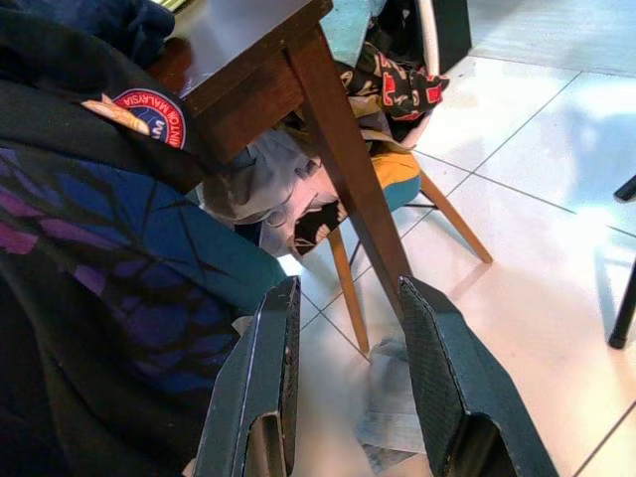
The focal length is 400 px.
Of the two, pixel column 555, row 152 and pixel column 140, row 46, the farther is pixel column 555, row 152.
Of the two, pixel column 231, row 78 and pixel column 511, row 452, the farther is pixel column 231, row 78.
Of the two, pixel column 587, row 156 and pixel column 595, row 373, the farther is pixel column 587, row 156.
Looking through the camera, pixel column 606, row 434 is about 642 mm away.
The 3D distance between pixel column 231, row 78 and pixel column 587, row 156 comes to 1035 mm.
